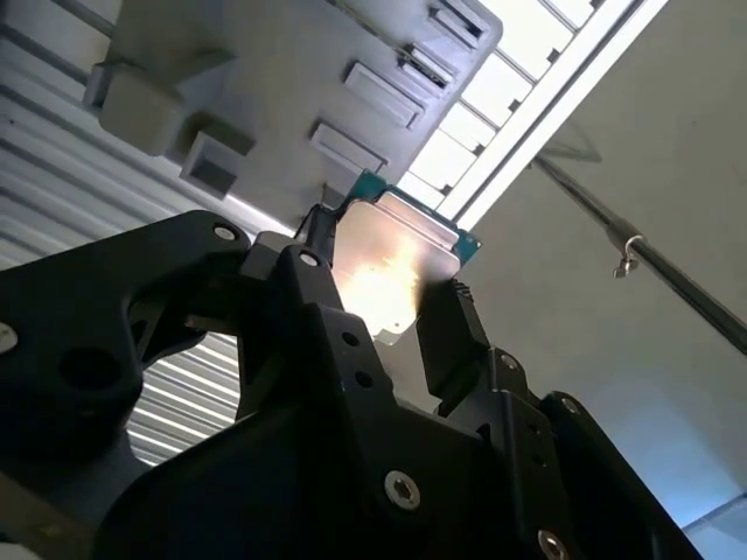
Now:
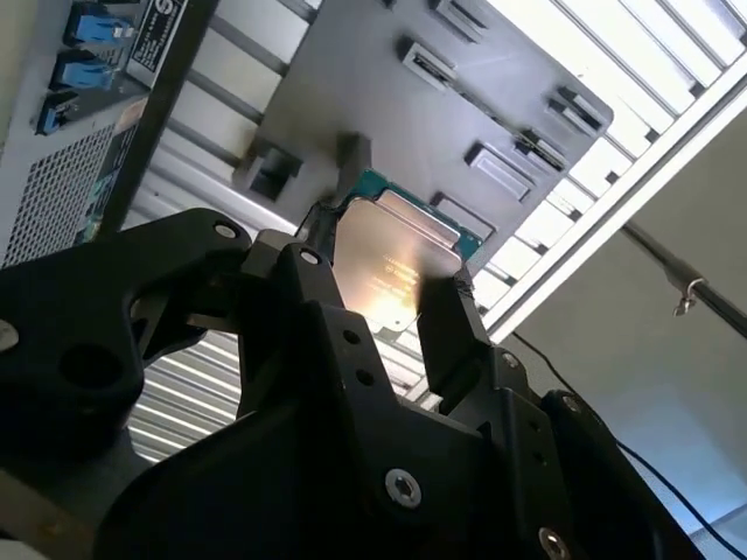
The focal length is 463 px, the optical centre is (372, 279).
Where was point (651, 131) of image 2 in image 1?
[553, 51]
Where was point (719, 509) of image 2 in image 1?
[706, 505]
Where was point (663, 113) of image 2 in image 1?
[562, 28]
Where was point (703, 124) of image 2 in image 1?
[608, 41]
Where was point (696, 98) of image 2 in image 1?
[595, 9]
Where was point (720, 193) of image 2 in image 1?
[697, 175]
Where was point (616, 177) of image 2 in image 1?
[518, 104]
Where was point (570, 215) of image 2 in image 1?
[474, 150]
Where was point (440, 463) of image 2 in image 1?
on the gripper
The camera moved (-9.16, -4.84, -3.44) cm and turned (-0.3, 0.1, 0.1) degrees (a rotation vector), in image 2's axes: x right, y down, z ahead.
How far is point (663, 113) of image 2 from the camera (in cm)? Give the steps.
Same point in image 1: (562, 28)
Lens distortion: small
With the camera's turn undone = (562, 28) rotated by (0.3, -0.1, -0.1) degrees = (561, 25)
Parallax in x = 561 - 663 = -102 px
Pixels from centre = 561 - 372 = 189 px
Depth = (focal length * move right - pixels from centre * move ahead) / parallax = (463 * (-9.16) - 189 * (-3.44)) / (-102) = (-4241.08 - (-650.16)) / (-102) = -3590.92 / (-102) = 35.2 cm
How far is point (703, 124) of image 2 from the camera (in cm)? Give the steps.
Same point in image 1: (608, 41)
Lens distortion: small
With the camera's turn undone = (608, 41) rotated by (0.3, -0.1, -0.1) degrees = (607, 38)
Parallax in x = 607 - 703 = -96 px
Pixels from centre = 607 - 372 = 235 px
Depth = (focal length * move right - pixels from centre * move ahead) / parallax = (463 * (-9.16) - 235 * (-3.44)) / (-96) = (-4241.08 - (-808.4)) / (-96) = -3432.68 / (-96) = 35.8 cm
